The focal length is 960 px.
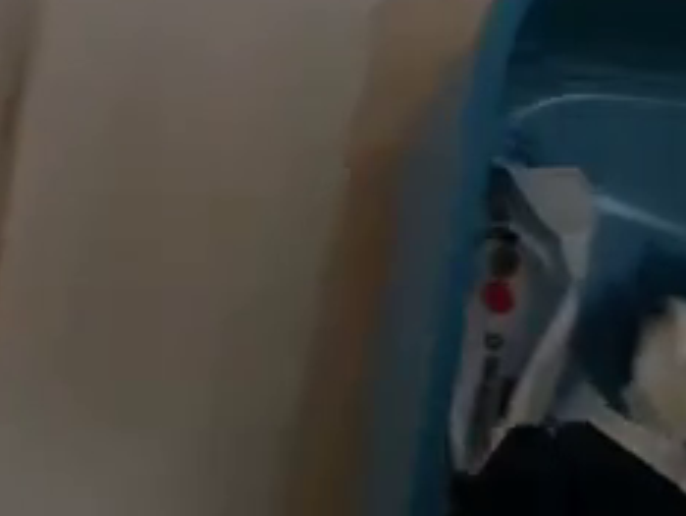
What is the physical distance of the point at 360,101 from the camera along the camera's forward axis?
0.15m

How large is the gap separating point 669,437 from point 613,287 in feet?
0.09

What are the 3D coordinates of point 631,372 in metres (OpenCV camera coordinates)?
(0.047, 0.019, 0.152)

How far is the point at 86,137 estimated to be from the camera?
0.14 m

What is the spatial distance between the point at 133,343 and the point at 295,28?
5.3cm

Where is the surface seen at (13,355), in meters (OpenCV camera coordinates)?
(-0.047, 0.014, 0.142)

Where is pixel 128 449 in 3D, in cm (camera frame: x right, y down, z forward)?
(-3.2, 2.9, 14.8)

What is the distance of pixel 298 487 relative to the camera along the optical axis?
15.6cm

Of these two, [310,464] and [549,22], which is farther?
[310,464]

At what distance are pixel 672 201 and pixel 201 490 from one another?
0.09 meters

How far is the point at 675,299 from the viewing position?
0.15 m

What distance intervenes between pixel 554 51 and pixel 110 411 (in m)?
0.09

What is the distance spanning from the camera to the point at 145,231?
0.14 metres

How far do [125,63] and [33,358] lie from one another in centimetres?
4.4

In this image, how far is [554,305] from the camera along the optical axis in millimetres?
144

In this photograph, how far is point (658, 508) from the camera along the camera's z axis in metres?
0.08

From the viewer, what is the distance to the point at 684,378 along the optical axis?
143 mm

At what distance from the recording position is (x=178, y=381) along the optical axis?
0.15 meters
